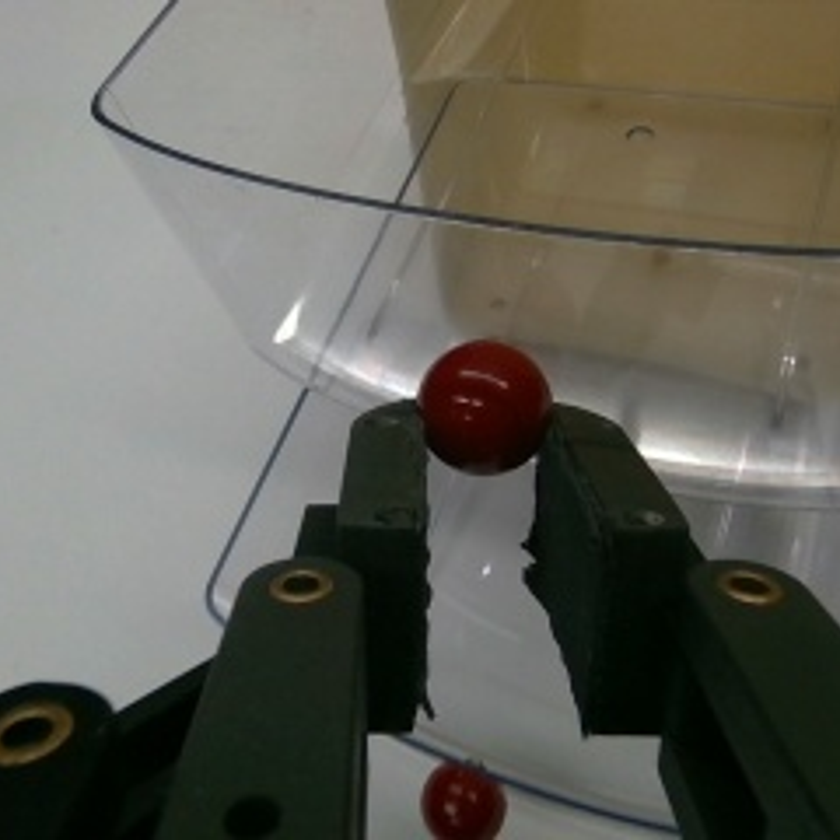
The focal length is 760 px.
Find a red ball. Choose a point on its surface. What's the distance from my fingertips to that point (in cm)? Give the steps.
Where the fingertips would meet: at (478, 478), depth ≈ 11.2 cm
Red ball: at (463, 799), depth ≈ 15.0 cm
Ahead = object depth - fingertip depth = 15.0 - 11.2 = 3.8 cm
Right of the fingertips ≈ 0.0 cm
Down from the fingertips ≈ 6.7 cm
Distance = sqrt(ahead^2 + right^2 + down^2) = sqrt(3.8^2 + 0.0^2 + 6.7^2) = 7.7 cm
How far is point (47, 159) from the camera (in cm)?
39.8
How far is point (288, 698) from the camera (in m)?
0.06
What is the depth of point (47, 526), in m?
0.25
